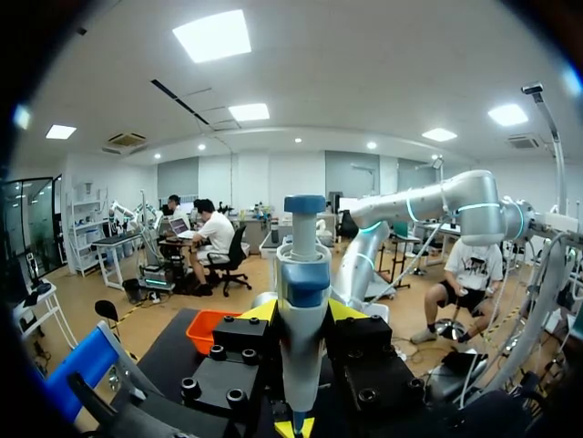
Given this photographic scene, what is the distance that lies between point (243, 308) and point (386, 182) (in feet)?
17.438

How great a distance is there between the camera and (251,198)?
505.5 centimetres

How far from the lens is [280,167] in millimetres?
5054

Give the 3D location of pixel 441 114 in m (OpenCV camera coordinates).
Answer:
(2.225, -1.807, 2.056)

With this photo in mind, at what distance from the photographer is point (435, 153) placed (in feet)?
13.445

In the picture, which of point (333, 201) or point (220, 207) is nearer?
point (220, 207)

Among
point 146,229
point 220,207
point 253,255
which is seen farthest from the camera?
point 220,207

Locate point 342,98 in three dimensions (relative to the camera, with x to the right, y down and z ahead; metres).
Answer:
(0.591, -1.837, 2.235)

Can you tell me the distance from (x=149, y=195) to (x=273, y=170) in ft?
13.248

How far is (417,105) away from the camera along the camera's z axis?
79.56 inches

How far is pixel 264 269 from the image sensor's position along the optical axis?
124.96 inches

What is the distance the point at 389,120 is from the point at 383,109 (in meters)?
0.509

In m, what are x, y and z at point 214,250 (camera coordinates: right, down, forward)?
(-1.098, 0.279, 2.280)

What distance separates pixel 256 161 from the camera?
490.5 cm

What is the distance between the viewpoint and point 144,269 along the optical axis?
6.624 feet

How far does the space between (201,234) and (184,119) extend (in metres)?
2.061

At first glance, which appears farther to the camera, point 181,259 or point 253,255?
point 253,255

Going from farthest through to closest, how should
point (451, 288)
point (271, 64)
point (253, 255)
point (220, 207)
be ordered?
1. point (220, 207)
2. point (253, 255)
3. point (271, 64)
4. point (451, 288)

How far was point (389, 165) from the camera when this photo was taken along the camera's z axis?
5371mm

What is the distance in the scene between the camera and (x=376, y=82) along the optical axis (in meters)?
1.703

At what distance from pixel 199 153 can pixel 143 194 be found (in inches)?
110.28

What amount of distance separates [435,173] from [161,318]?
8.039 metres

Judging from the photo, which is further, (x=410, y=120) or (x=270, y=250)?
(x=410, y=120)
